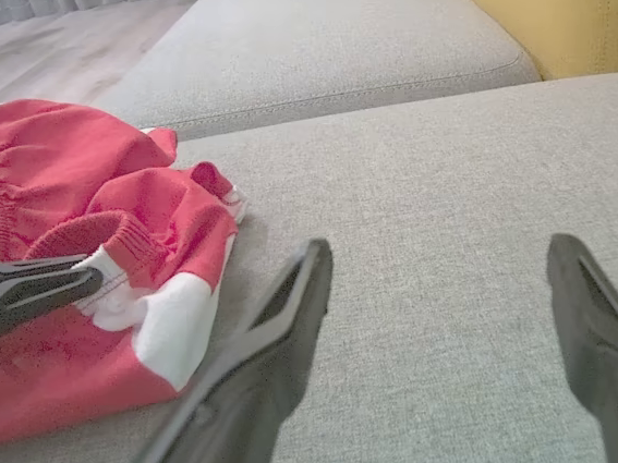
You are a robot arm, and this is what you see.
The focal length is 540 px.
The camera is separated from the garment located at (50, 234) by 24.7 cm.
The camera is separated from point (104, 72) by 223.6 cm.
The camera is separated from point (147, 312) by 22.6 cm.
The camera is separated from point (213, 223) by 25.2 cm.
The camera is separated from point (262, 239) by 30.9 cm.
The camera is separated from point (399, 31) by 69.6 cm.
